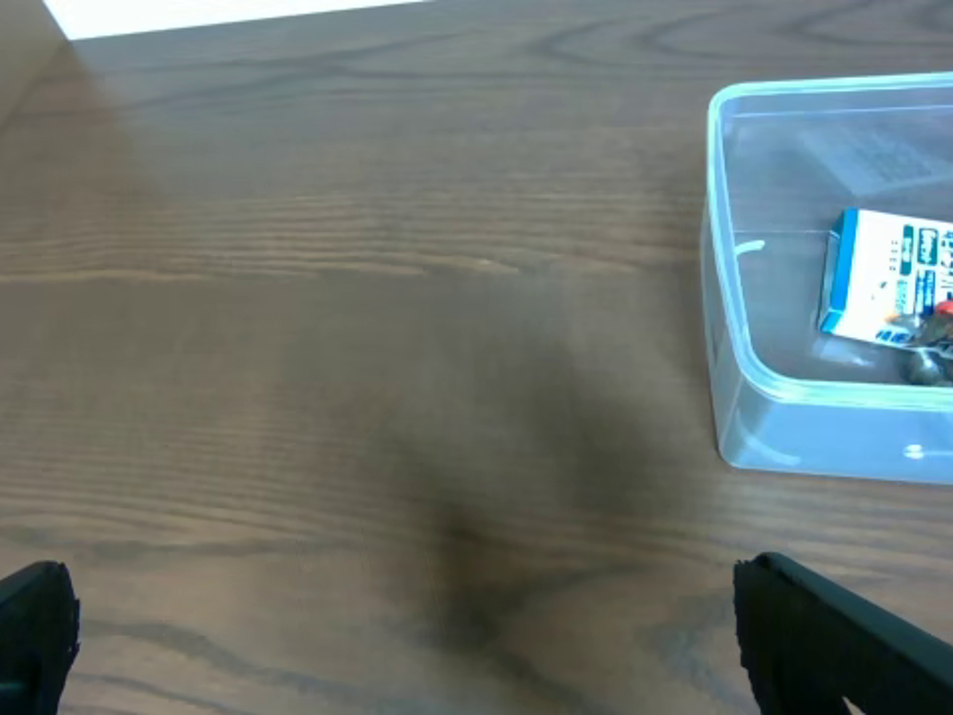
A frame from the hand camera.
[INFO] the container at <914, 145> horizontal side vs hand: Right.
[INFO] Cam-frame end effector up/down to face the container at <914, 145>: Up.
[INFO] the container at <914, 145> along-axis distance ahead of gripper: 290 mm.
